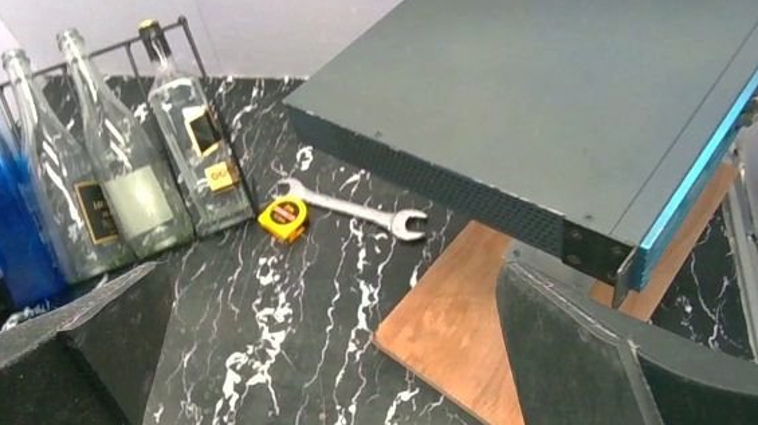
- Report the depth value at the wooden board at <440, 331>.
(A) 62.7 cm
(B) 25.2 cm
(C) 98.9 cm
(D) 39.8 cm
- A
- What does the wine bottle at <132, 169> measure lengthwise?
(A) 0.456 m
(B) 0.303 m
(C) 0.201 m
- B
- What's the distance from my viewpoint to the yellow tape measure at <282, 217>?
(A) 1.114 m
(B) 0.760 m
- B
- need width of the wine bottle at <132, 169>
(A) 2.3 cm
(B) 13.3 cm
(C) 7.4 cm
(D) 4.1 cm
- C
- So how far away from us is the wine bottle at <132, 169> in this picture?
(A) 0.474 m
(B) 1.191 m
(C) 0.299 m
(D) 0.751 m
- D
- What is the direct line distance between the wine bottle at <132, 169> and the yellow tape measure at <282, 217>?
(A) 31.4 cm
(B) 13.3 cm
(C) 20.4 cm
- C
